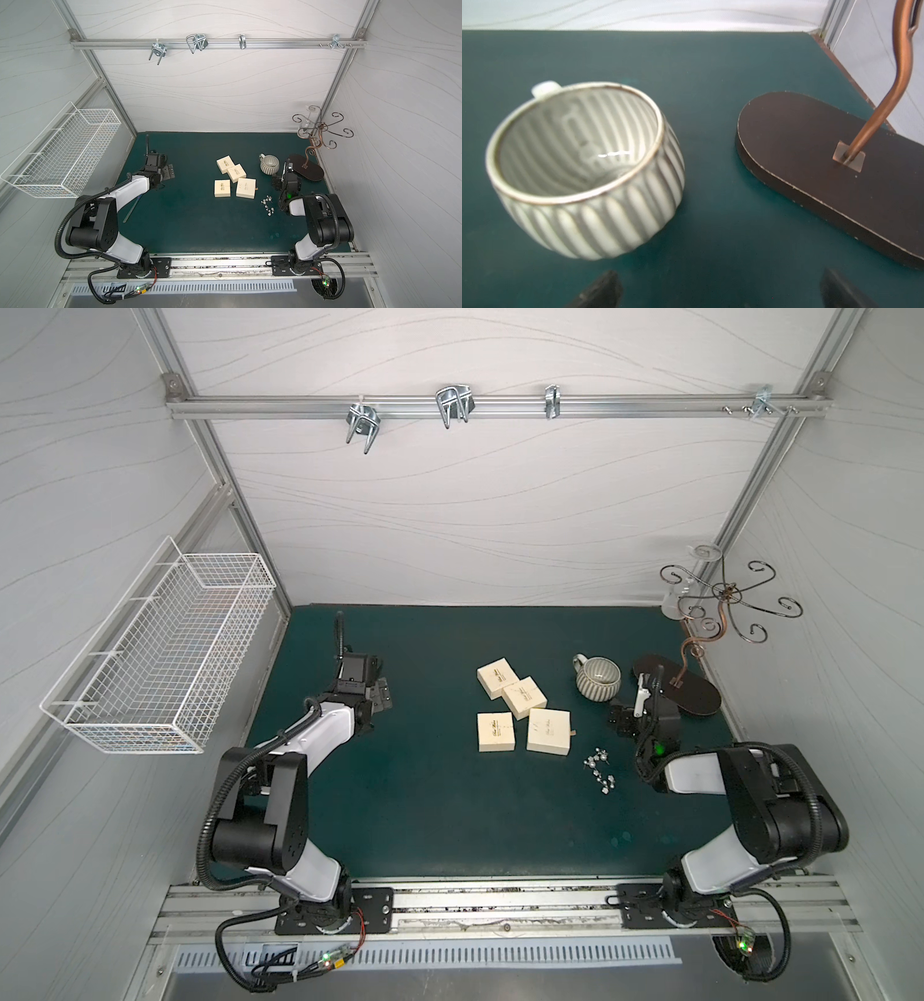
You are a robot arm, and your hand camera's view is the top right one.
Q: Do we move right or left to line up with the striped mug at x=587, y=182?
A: Left.
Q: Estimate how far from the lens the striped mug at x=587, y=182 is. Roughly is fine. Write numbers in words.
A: One hundred sixty-five millimetres.
